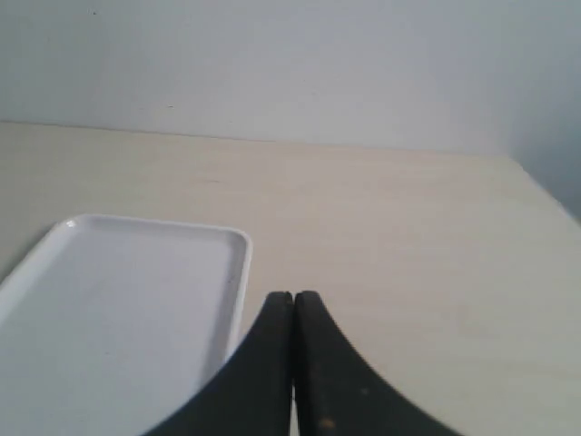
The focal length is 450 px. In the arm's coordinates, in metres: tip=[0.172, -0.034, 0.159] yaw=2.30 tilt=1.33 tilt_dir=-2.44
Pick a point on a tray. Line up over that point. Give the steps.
Tray: pixel (122, 308)
Where the gripper would land: below the image
Gap right in the image ≈ -0.112 m
Gap up in the image ≈ 0.176 m
Image right, in the arm's axes = (cos(yaw), sin(yaw)) = (cos(2.30), sin(2.30)) = (-0.666, 0.746)
Image up, in the arm's axes = (-sin(yaw), cos(yaw)) = (-0.746, -0.666)
Move = gap right · image right + gap up · image up = -0.112 · (-0.666, 0.746) + 0.176 · (-0.746, -0.666) = (-0.057, -0.201) m
New position = tip + move = (0.172, -0.034) + (-0.057, -0.201) = (0.115, -0.235) m
Distance to move = √((-0.057)² + (-0.201)²) = 0.209 m
Already lined up (within 0.02 m)? 0.209 ≥ 0.02, so no
